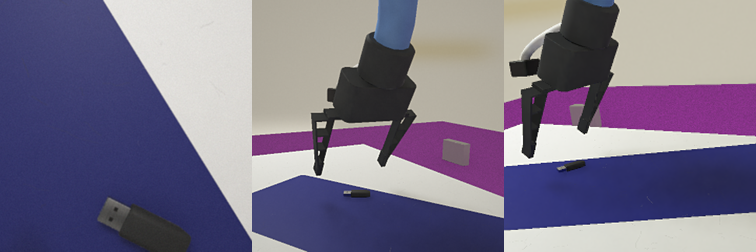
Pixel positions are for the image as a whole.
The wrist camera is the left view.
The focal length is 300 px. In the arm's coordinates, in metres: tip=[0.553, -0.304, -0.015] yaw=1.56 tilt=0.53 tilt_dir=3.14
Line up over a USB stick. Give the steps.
USB stick: at (143, 227)
Spot straight below the gripper: (138, 182)
Offset right in the image ≈ 0.001 m
Offset up in the image ≈ -0.019 m
Image right, in the arm's axes = (cos(yaw), sin(yaw)) = (cos(1.56), sin(1.56)) = (0.011, 1.000)
Image up, in the arm's axes = (-sin(yaw), cos(yaw)) = (-1.000, 0.011)
Move = offset right * image right + offset up * image up = 0.001 * (0.011, 1.000) + (-0.019) * (-1.000, 0.011) = (0.019, 0.001) m
Target = tip + move = (0.553, -0.304) + (0.019, 0.001) = (0.572, -0.303) m
Distance to move = sqrt(0.019^2 + 0.001^2) = 0.019 m
Lined up already (within 0.02 m)? 0.019 < 0.02, so yes
